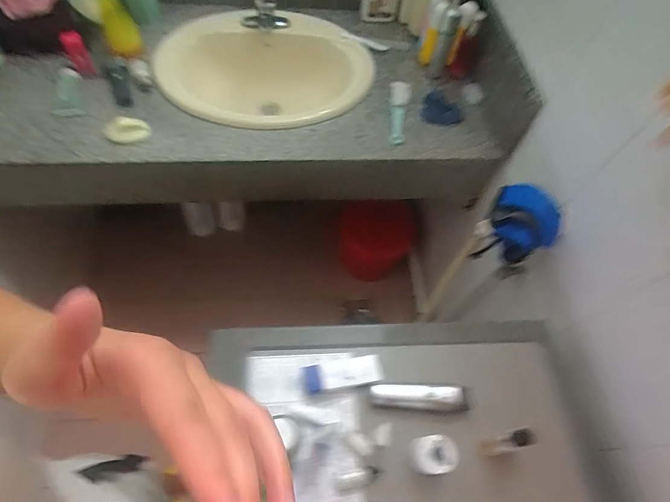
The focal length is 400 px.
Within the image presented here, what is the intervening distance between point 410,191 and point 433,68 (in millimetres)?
323

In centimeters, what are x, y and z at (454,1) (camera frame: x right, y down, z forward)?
(30.7, -64.2, 102.4)

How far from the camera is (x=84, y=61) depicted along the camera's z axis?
2.934 feet

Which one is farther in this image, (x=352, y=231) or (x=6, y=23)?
(x=352, y=231)

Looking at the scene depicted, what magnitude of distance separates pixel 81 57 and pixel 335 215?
910mm

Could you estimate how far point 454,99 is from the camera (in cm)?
99.4

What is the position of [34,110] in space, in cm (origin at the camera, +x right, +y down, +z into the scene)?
(-66.3, -31.0, 87.8)

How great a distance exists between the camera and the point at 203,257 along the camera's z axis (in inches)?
63.40

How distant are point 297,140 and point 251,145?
4.06 inches

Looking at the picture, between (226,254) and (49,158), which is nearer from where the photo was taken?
(49,158)

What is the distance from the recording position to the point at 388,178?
0.967 metres

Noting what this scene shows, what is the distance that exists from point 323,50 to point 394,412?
986 millimetres

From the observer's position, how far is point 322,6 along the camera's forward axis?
45.16 inches

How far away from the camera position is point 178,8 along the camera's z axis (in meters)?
1.137

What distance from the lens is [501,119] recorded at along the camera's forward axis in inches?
33.83

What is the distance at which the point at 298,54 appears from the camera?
1138 millimetres

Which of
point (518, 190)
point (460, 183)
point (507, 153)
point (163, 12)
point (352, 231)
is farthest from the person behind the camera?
point (352, 231)

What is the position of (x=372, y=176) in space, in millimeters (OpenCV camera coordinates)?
(90, -178, 953)

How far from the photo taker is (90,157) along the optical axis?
81.8cm

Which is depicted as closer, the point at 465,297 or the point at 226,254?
the point at 465,297

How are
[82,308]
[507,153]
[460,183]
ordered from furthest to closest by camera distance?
[460,183] > [507,153] > [82,308]

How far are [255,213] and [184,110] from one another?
0.660m

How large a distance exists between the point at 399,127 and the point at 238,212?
81.8 centimetres
